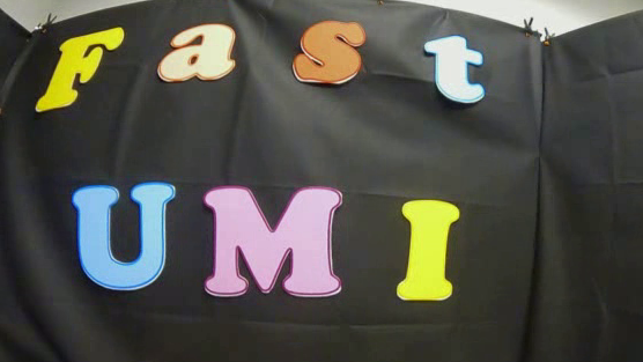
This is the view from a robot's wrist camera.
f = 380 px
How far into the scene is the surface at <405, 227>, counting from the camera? 1009 millimeters
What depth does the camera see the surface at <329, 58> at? 1152 millimeters
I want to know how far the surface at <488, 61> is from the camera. 1190 millimeters
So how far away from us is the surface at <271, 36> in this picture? 1158 millimeters
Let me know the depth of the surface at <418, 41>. 1198 millimeters
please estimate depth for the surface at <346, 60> 1153 millimeters
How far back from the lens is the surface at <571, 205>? 921 millimeters
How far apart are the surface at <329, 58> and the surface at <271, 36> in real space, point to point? 221 millimeters
